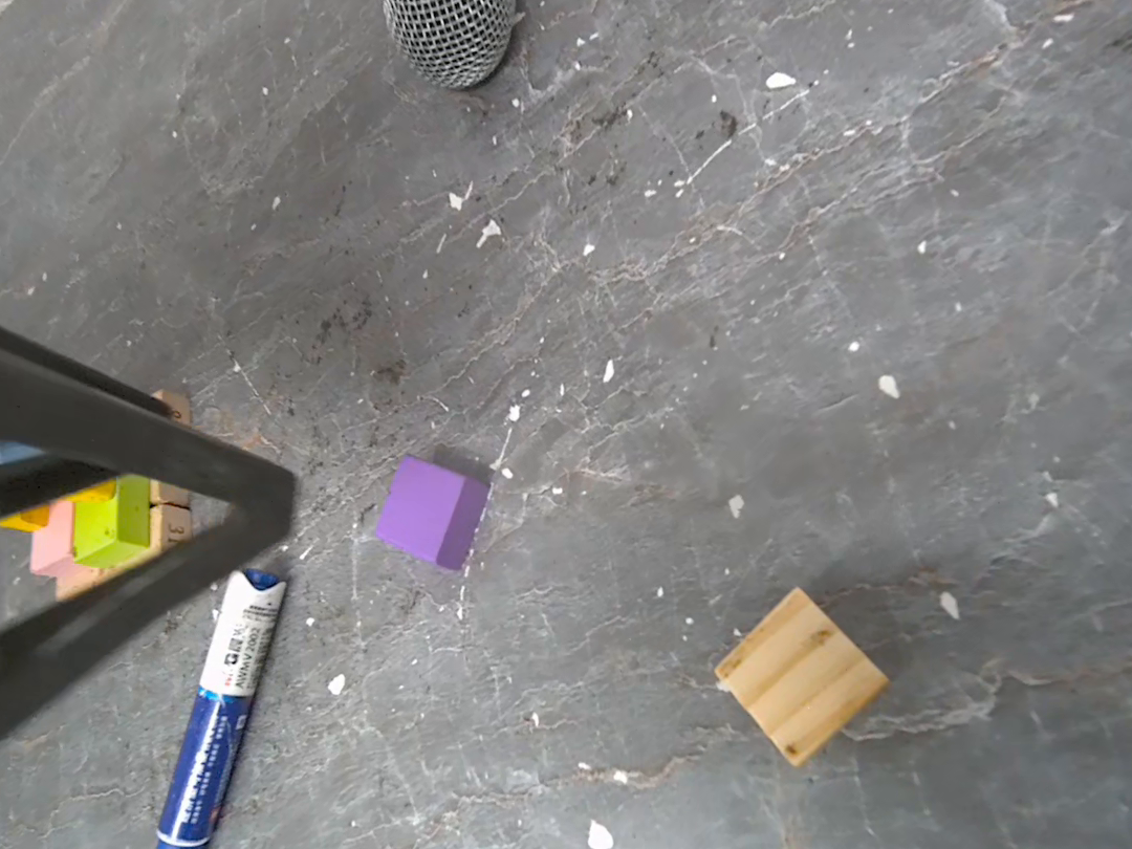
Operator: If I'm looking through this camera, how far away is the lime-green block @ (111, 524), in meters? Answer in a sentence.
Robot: From the lens, the lime-green block @ (111, 524) is about 0.292 m away.
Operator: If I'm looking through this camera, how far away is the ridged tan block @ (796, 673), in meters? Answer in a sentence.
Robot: From the lens, the ridged tan block @ (796, 673) is about 0.173 m away.
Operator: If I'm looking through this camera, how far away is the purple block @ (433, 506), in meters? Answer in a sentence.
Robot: From the lens, the purple block @ (433, 506) is about 0.234 m away.
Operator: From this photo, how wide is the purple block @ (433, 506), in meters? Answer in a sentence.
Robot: Edge to edge, the purple block @ (433, 506) spans 0.033 m.
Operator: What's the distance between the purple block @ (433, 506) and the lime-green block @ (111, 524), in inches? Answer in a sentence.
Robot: The distance separating the purple block @ (433, 506) and the lime-green block @ (111, 524) is roughly 6.1 in.
